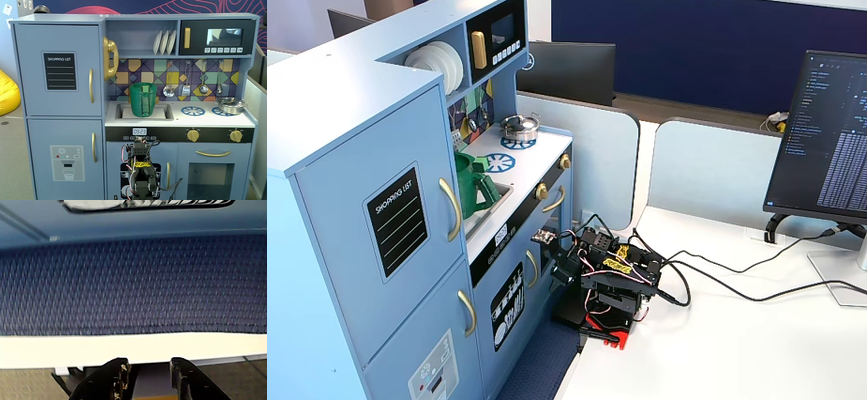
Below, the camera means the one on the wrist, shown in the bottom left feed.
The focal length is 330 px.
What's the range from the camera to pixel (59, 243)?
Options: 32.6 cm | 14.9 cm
32.6 cm
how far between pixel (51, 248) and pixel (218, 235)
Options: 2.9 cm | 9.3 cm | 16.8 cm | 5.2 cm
16.8 cm
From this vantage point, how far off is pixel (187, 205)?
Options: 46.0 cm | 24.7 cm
24.7 cm
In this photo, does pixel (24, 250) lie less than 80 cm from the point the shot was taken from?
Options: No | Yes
Yes
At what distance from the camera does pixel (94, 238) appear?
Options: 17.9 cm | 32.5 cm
32.5 cm
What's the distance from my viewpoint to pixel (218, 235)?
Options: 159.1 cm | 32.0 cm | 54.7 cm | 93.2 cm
32.0 cm
